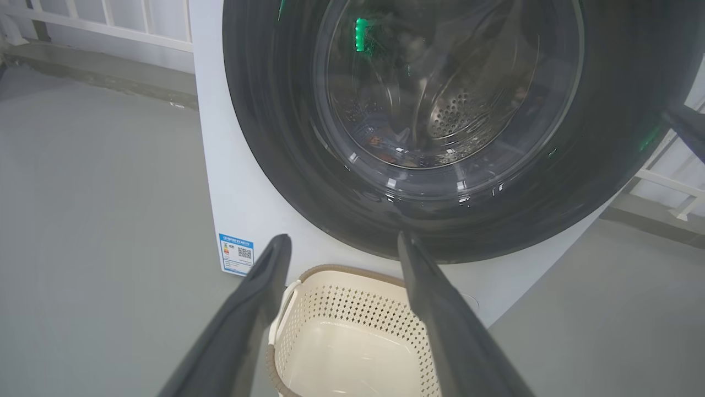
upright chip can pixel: not in this picture
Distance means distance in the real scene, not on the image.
distance pixel column 495, row 82 to pixel column 415, row 38: 11 centimetres
the washing machine door at column 275, row 138 distance from viewpoint: 34 centimetres
